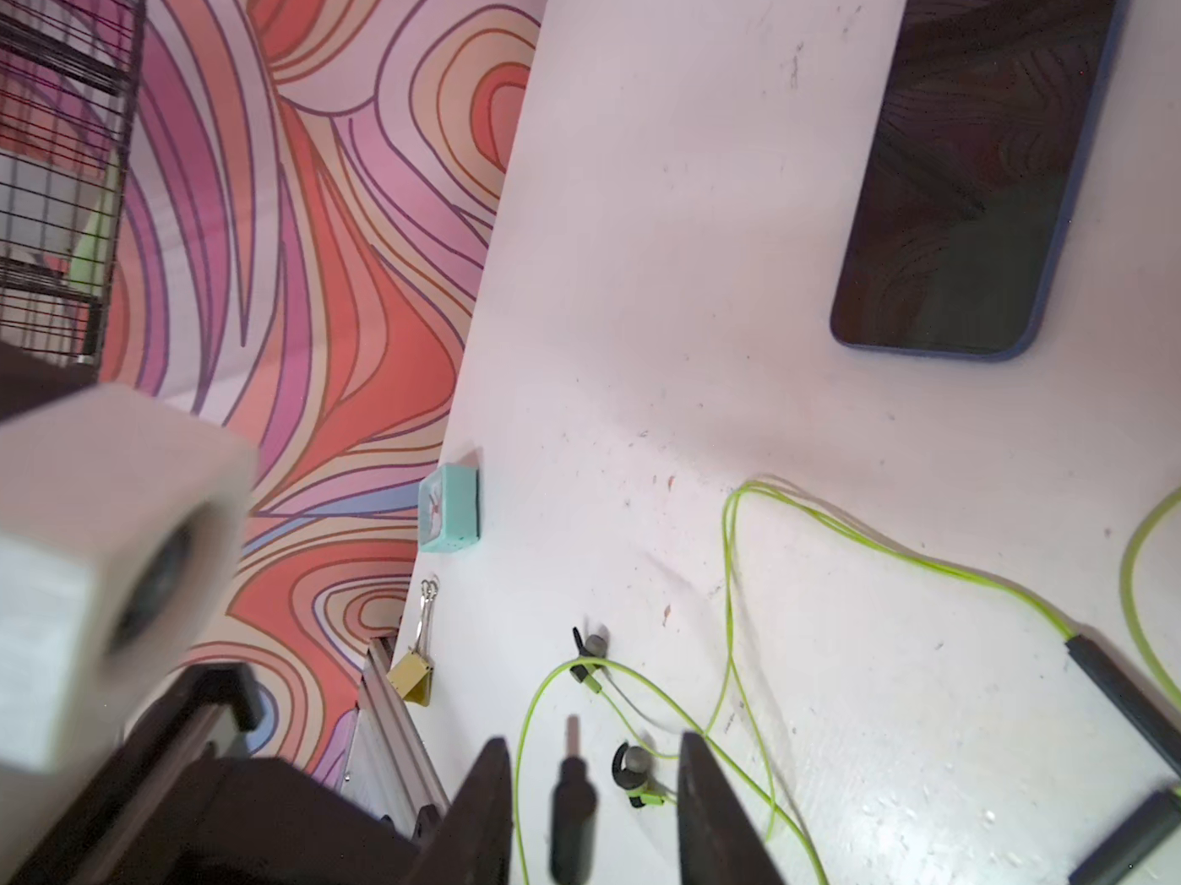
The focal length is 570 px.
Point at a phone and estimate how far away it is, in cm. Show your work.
Position in the image: (1009, 23)
Endpoints: (880, 113), (1079, 164)
Size in pixels = √((1079 − 880)² + (164 − 113)²) = 205 px
Real size ≈ 7.7 cm
Depth = focal length × real size / size in pixels = 570 × 7.7 / 205 = 21.4 cm
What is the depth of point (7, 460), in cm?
5.8
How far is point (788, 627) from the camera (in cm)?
24.1
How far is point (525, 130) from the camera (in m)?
0.508
